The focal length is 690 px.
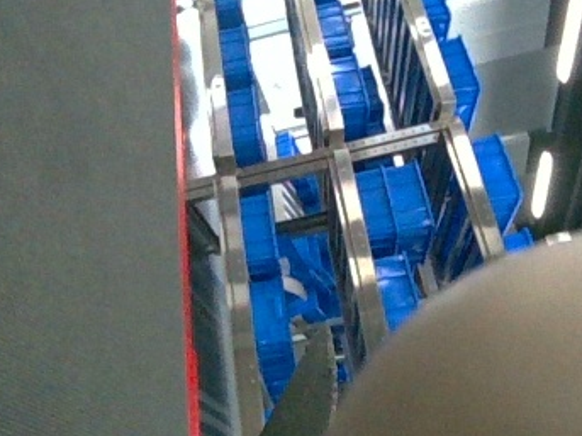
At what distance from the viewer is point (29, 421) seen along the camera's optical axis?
34.1 centimetres

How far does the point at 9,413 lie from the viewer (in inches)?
12.87

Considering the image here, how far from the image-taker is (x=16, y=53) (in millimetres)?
409

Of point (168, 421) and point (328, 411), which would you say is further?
point (168, 421)

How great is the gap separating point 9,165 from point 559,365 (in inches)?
14.09

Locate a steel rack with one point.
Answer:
(321, 155)

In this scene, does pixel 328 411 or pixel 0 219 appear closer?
pixel 328 411

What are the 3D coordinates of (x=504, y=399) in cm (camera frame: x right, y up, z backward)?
(2.2, -1.8, -6.9)

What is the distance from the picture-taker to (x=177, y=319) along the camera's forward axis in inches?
23.78

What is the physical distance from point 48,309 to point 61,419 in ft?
0.20

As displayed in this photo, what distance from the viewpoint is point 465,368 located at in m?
0.07

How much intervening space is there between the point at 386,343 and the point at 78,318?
0.36m

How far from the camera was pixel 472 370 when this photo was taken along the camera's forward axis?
2.87 inches

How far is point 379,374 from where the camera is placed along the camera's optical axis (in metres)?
0.08

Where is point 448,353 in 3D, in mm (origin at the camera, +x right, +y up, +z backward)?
(18, -15, -76)

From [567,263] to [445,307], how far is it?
0.01 m

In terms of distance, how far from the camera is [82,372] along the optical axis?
1.338 feet
